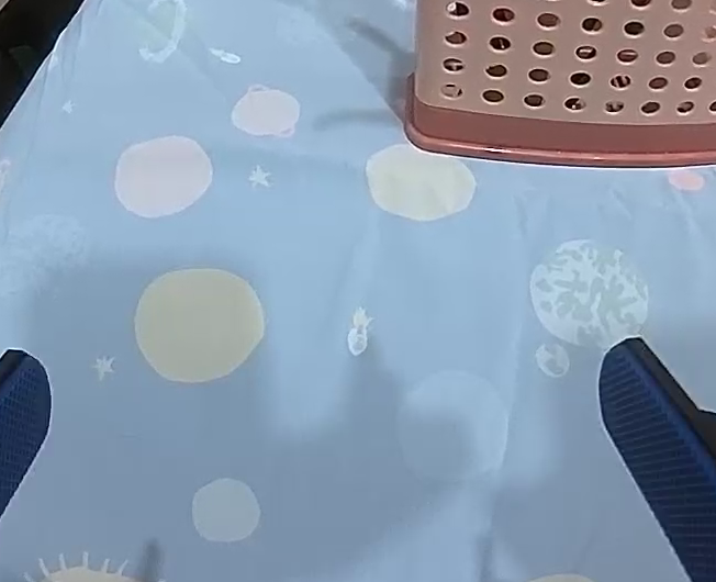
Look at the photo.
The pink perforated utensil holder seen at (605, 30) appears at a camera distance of 25.1 cm.
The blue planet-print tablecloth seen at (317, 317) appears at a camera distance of 26.8 cm.
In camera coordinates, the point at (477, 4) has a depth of 25.2 cm.
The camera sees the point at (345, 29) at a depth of 37.0 cm.
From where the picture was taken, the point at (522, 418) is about 24.1 cm away.
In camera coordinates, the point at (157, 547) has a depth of 21.8 cm.
